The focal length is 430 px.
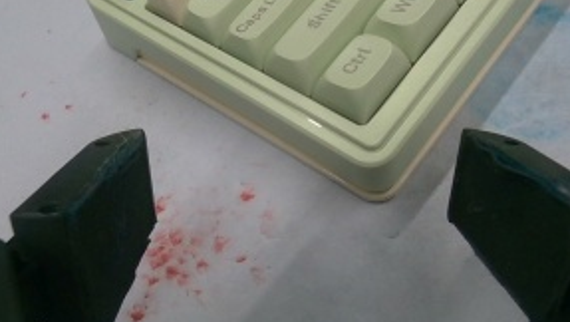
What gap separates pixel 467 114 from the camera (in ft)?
0.43

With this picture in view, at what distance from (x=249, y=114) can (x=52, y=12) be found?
0.15 meters

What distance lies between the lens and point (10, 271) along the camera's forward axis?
66 millimetres

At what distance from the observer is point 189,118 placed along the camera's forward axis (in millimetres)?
164

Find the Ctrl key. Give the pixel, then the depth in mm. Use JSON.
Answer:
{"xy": [360, 70], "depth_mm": 114}

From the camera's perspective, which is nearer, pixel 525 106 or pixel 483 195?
pixel 483 195

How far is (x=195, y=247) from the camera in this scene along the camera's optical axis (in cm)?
13.6

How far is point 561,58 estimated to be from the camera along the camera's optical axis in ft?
0.43

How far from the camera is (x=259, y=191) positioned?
13.9 centimetres

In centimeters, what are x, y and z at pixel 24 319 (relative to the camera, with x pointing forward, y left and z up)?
(6.0, 3.7, -2.3)

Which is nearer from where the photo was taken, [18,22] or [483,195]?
[483,195]

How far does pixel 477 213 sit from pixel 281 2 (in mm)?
83

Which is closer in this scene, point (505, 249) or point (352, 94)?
point (505, 249)

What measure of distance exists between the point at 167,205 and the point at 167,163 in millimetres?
17

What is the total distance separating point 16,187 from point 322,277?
0.435 ft

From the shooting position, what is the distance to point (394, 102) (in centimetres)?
11.5

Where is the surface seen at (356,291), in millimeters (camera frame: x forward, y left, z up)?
(115, -19, -35)

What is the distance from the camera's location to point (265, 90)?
12.8 cm
